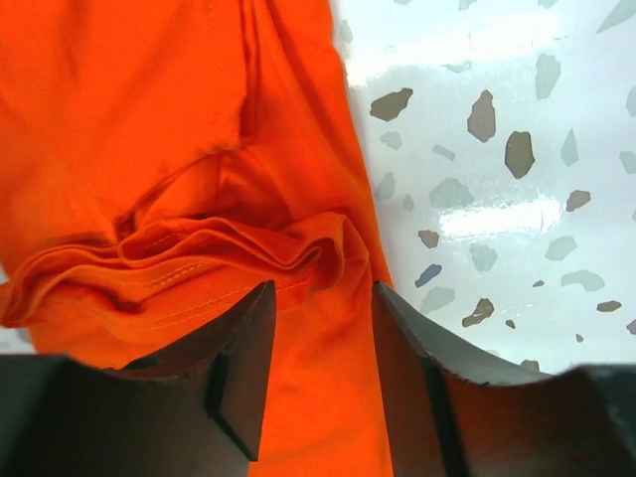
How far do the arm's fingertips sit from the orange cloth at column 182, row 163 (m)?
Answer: 0.085 m.
